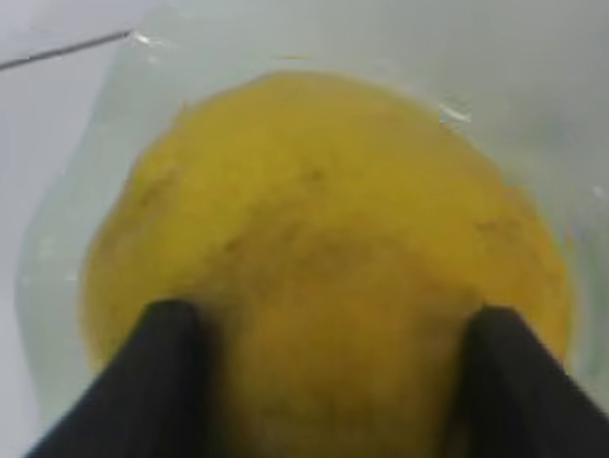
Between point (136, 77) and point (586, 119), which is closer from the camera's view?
point (586, 119)

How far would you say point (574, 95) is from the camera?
0.921ft

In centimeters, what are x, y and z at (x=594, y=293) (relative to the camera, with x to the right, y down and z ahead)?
(8.4, 1.8, 28.6)

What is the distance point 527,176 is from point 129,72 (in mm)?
132

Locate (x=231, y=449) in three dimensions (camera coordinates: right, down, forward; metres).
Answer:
(-0.008, 0.023, 0.106)

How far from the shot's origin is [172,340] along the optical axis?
0.109 meters

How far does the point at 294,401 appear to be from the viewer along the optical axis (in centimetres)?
10.3

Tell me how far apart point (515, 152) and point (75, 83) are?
5.71 inches

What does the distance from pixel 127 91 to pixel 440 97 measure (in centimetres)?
10.2

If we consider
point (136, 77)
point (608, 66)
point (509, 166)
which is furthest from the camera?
point (136, 77)

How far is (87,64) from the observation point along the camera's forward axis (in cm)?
32.1

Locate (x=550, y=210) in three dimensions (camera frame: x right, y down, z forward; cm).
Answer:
(7.4, -0.6, 29.1)

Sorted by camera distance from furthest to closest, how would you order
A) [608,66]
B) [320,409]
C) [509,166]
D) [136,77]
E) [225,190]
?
[136,77]
[509,166]
[608,66]
[225,190]
[320,409]

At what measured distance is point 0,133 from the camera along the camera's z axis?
0.322m

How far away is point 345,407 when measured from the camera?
0.333 ft

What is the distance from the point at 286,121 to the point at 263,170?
0.011 meters

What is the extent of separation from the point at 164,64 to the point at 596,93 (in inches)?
5.31

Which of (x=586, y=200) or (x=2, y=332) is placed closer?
(x=586, y=200)

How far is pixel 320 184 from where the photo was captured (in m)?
0.119

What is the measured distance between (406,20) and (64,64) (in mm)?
119

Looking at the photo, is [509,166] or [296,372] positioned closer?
[296,372]

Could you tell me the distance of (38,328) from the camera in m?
0.310

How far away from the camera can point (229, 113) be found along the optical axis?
13.8 centimetres
